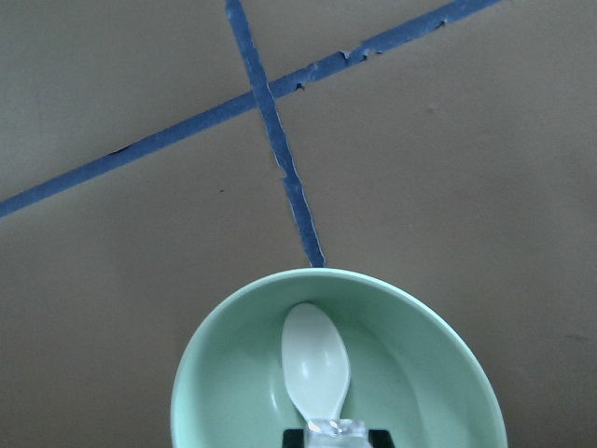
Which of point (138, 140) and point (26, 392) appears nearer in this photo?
point (138, 140)

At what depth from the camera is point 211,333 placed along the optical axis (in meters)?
0.187

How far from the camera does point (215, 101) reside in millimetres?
245

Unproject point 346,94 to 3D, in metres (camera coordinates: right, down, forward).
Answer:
(0.024, -0.067, 0.225)

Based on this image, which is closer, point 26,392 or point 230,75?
point 230,75

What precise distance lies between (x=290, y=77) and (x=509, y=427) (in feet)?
0.680

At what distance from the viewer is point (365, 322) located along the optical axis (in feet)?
0.690

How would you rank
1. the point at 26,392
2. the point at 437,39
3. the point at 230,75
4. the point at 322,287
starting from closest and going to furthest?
the point at 322,287 < the point at 437,39 < the point at 230,75 < the point at 26,392

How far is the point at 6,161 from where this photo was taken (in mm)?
284

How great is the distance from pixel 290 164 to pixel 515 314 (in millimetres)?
134

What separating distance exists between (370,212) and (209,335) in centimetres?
10.0

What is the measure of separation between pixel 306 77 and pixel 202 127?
65mm

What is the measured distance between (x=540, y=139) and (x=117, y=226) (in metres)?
0.235

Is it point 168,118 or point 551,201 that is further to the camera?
point 168,118

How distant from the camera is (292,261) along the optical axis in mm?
233

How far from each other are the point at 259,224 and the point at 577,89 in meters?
0.167

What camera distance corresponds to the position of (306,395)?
0.202m

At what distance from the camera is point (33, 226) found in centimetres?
27.9

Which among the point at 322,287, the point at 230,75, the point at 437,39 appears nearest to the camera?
the point at 322,287

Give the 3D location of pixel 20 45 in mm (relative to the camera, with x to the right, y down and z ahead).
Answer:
(-183, -116, 281)

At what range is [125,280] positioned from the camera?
0.261 metres

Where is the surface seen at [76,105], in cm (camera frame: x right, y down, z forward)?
(-14.0, -7.3, 27.0)

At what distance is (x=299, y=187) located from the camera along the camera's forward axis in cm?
23.2
